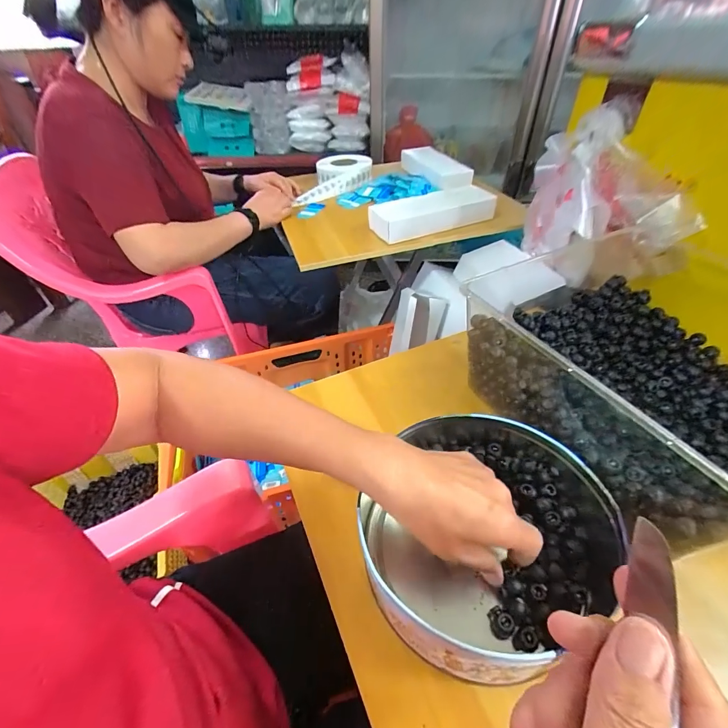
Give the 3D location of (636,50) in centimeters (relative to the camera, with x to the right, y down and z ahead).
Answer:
(35.2, -40.5, 46.5)

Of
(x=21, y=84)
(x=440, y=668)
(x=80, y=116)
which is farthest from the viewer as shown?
(x=21, y=84)

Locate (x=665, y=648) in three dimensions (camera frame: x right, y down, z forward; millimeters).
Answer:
(114, 108, 136)

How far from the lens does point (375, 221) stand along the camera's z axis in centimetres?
79.4

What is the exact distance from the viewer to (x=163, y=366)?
0.966ft

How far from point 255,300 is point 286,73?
3.476ft

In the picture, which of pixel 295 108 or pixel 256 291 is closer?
pixel 256 291

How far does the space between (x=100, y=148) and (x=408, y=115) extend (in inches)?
48.41

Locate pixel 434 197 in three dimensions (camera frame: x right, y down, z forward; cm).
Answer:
(15.9, -37.7, 81.8)

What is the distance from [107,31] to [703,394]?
46.38 inches

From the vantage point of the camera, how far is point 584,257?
58.8 cm

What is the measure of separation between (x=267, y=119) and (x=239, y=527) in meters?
1.59

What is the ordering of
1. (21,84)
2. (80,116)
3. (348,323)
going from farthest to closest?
(21,84), (348,323), (80,116)

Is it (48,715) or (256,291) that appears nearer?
(48,715)

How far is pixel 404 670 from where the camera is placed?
268 millimetres

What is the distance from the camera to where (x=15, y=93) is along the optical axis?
4.803ft

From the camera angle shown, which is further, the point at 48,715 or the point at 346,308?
the point at 346,308

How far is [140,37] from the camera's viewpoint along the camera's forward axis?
2.263 ft

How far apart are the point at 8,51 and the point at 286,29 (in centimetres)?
129.7

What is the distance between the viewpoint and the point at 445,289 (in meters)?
0.81

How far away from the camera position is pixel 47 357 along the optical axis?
0.768ft

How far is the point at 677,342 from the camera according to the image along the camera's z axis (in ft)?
1.46

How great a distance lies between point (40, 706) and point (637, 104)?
78.8 cm
